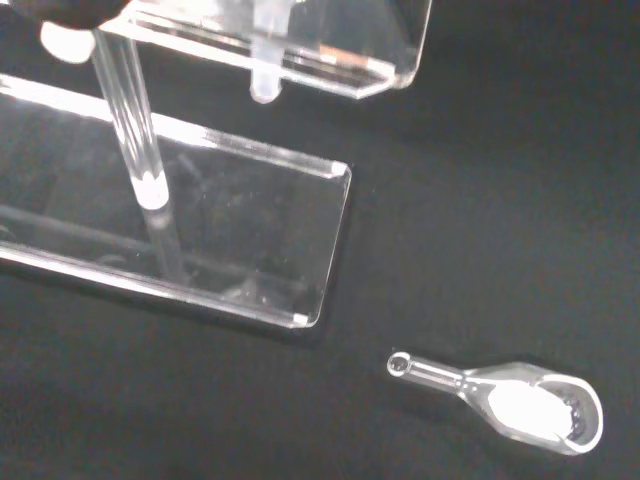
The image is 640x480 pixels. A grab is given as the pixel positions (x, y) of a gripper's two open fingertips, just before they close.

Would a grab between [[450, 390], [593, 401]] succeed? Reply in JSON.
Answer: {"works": false, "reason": "slips"}

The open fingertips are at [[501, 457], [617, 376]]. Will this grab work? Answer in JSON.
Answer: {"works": false, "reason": "slips"}

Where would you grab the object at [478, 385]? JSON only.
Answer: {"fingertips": [[521, 474], [524, 324]]}

